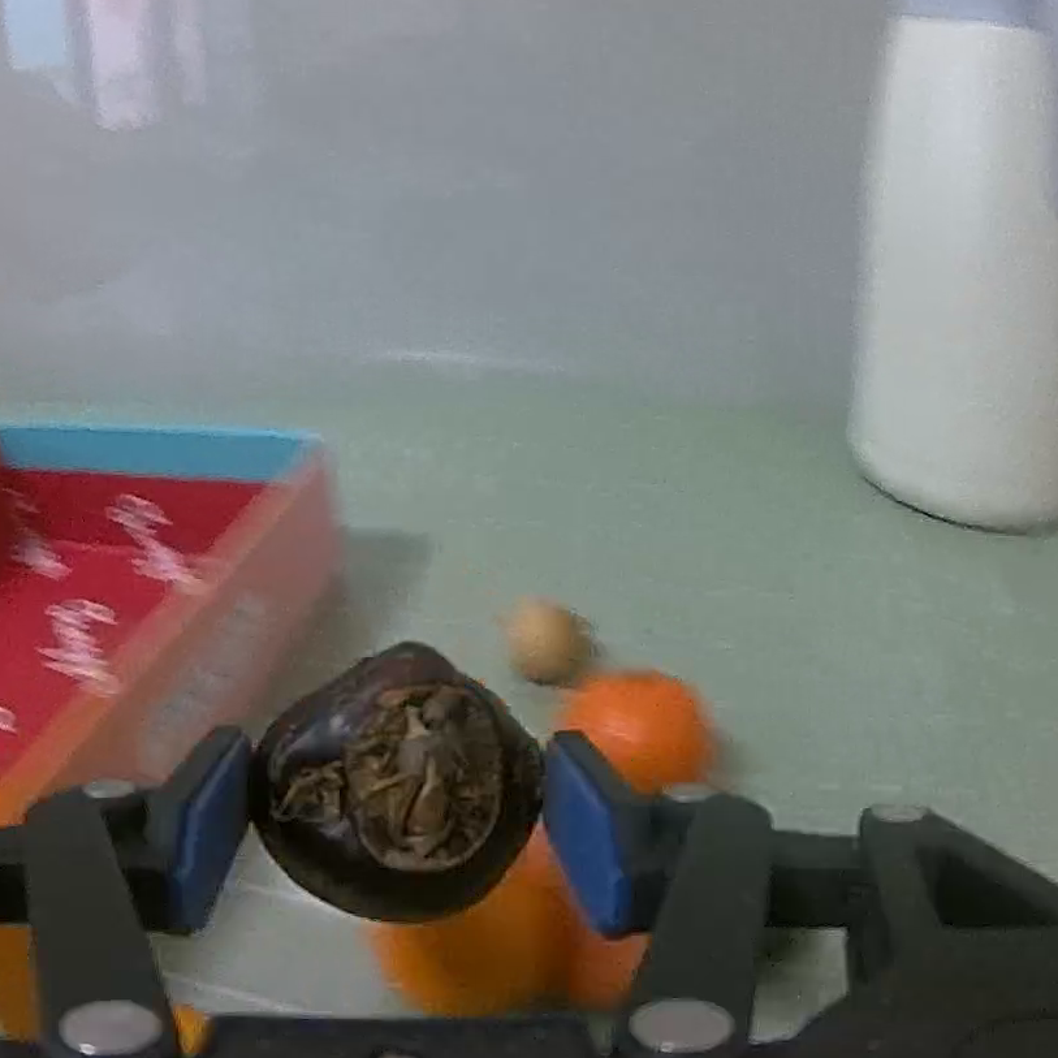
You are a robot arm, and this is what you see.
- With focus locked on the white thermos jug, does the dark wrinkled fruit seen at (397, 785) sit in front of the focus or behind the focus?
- in front of the focus
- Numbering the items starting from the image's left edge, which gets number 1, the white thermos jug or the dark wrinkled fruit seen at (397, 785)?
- the dark wrinkled fruit
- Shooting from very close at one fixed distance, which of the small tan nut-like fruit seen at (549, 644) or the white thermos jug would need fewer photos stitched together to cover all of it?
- the small tan nut-like fruit
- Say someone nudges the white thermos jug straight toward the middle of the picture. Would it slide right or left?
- left
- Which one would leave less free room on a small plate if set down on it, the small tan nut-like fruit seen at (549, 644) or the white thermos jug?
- the white thermos jug
